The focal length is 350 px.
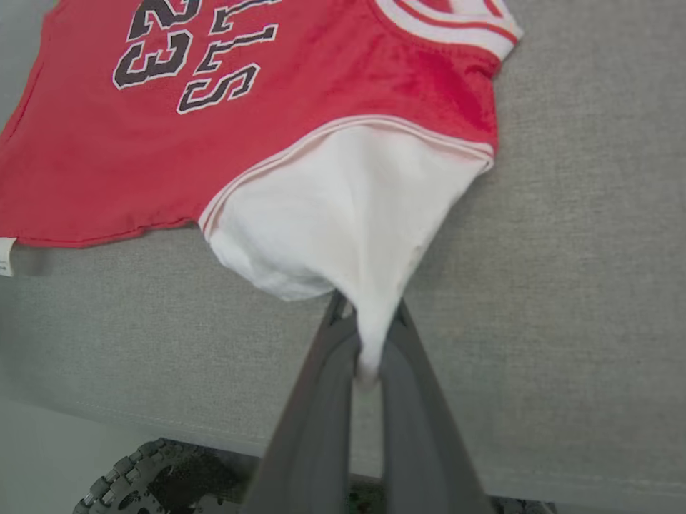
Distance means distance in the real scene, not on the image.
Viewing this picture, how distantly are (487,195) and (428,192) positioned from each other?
3.9cm

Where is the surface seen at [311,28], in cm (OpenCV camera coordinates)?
(-2.0, -14.1, 21.3)

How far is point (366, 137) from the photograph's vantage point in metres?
0.16

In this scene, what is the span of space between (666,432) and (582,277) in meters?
0.07

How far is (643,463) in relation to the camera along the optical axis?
0.417 ft

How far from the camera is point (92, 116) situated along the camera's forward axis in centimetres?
28.9

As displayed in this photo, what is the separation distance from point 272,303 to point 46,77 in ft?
1.13

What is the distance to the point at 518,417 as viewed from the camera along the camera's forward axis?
148mm

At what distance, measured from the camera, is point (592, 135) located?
0.486 ft

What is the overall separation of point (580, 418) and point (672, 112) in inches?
5.49

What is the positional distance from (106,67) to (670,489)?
451mm

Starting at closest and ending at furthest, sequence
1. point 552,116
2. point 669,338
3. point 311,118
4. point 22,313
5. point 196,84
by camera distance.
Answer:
1. point 669,338
2. point 552,116
3. point 311,118
4. point 196,84
5. point 22,313

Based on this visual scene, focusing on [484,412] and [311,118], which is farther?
[311,118]

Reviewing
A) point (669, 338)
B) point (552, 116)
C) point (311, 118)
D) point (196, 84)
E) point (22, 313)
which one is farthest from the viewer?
point (22, 313)

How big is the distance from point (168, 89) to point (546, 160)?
25.4cm

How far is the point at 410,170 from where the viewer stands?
15.0cm

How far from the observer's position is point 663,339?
129mm

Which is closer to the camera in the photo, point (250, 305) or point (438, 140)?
point (438, 140)

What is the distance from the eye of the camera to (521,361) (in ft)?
0.49

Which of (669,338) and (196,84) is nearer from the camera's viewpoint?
(669,338)

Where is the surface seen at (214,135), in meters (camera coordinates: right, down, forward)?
(-0.082, -0.079, 0.231)

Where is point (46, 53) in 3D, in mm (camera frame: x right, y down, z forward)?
(-298, -205, 356)

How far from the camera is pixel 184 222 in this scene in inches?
8.97
